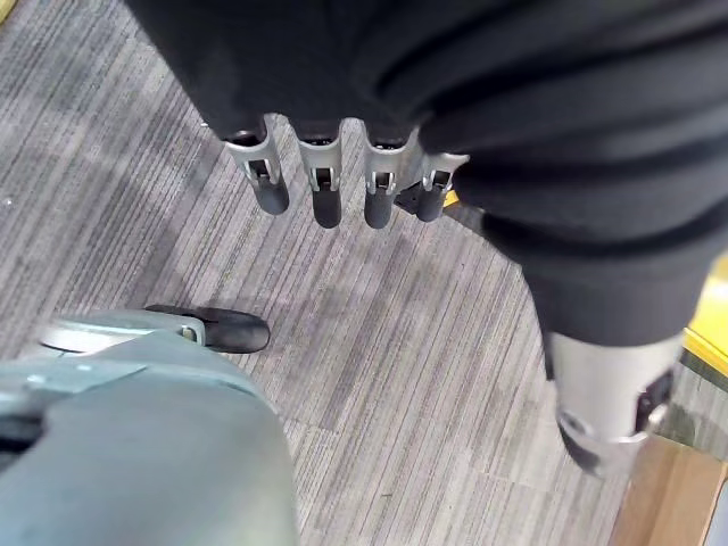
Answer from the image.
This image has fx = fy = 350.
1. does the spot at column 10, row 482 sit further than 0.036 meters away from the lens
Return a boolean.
true
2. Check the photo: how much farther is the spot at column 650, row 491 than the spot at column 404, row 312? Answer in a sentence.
The camera's distance to the spot at column 650, row 491 is greater than its distance to the spot at column 404, row 312 by 0.244 meters.
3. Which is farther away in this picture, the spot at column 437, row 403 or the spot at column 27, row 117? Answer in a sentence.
Depth comparison of the spot at column 437, row 403 and the spot at column 27, row 117: the farther is the spot at column 437, row 403.
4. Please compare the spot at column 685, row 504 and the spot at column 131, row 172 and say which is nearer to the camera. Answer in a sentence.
Of the spot at column 685, row 504 and the spot at column 131, row 172, nearest the camera position is the spot at column 131, row 172.
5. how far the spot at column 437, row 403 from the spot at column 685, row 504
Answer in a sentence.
The straight-line distance between the spot at column 437, row 403 and the spot at column 685, row 504 is 0.743 meters.
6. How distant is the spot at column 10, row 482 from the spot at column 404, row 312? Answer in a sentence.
Taking depth into account, the spot at column 404, row 312 and the spot at column 10, row 482 are 0.617 meters apart.
